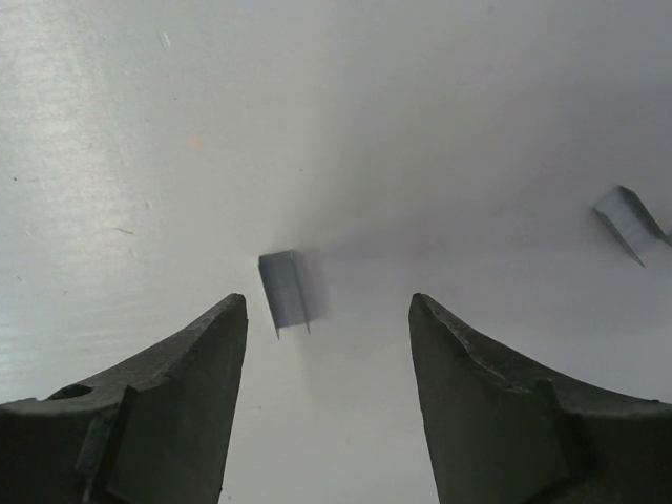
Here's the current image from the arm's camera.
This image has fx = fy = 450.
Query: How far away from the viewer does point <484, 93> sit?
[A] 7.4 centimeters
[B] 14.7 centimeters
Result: [B] 14.7 centimeters
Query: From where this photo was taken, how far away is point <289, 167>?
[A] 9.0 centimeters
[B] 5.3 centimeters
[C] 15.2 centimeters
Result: [C] 15.2 centimeters
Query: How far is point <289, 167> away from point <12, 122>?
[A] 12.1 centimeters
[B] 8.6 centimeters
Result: [B] 8.6 centimeters
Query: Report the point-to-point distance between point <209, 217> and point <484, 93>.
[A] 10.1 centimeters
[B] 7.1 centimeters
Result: [A] 10.1 centimeters
